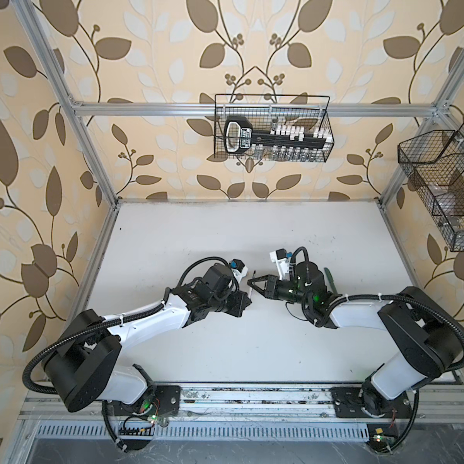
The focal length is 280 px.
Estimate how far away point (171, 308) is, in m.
0.571
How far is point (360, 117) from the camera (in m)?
0.961
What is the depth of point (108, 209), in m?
1.265
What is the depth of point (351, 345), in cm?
86.0
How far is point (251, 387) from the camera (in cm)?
78.0
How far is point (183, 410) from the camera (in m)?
0.741
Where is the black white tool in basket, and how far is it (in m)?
(239, 135), 0.847 m
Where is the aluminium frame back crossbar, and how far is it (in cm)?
(75, 108), 92.3 cm
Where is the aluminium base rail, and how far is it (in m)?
(209, 413), 0.738 m
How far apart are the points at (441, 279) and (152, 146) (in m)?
1.101
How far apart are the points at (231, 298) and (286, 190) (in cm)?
63.6
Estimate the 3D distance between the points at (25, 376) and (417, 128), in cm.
124.9
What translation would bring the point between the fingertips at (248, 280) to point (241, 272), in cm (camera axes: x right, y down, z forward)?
-2.4, -3.9, -8.0
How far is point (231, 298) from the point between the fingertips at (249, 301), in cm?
11.8
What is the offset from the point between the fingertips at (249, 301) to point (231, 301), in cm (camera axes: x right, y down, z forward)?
-5.4, -2.4, -10.4
